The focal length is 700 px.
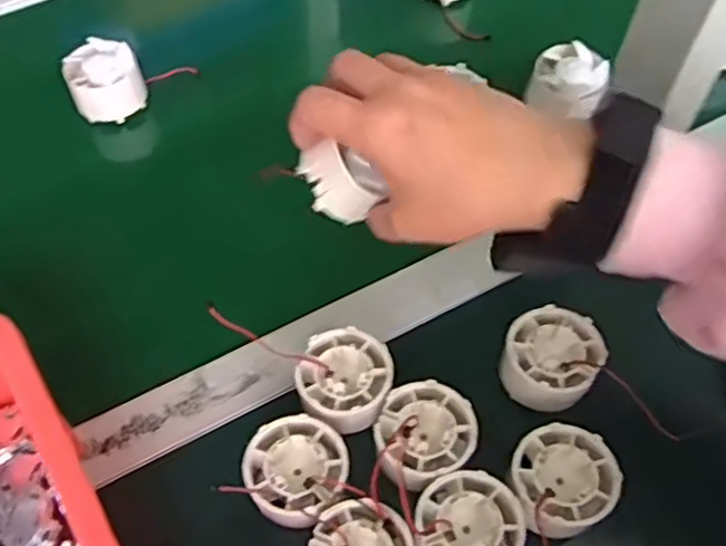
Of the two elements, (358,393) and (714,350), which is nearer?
(714,350)

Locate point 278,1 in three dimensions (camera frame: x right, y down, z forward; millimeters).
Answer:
(-93, -291, 787)

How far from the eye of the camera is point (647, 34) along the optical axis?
0.382m

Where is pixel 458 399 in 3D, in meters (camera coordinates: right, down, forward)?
(0.051, 0.069, 0.373)

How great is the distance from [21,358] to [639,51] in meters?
0.358

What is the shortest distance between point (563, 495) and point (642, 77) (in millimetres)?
227

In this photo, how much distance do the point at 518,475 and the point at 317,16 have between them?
0.620 meters

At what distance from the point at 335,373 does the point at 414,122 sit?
0.152 meters

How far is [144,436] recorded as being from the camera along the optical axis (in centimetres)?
39.5

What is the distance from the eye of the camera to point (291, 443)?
0.359 meters

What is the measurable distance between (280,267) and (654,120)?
28.5 centimetres

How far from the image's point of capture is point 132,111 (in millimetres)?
543

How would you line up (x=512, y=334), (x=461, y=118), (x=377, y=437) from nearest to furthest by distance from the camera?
(x=461, y=118) → (x=377, y=437) → (x=512, y=334)

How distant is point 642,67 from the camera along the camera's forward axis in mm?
391

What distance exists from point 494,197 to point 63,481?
0.229 metres

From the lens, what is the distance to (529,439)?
36.0 centimetres

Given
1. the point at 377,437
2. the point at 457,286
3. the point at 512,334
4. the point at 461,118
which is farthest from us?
the point at 457,286

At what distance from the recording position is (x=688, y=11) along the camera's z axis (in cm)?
35.9

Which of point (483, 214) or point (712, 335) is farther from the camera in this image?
point (483, 214)

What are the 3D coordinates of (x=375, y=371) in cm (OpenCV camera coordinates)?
(0.6, 5.5, 38.1)

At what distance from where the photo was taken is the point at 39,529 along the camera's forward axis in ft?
1.081

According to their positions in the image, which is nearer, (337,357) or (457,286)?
(337,357)

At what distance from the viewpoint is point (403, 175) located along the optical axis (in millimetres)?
318
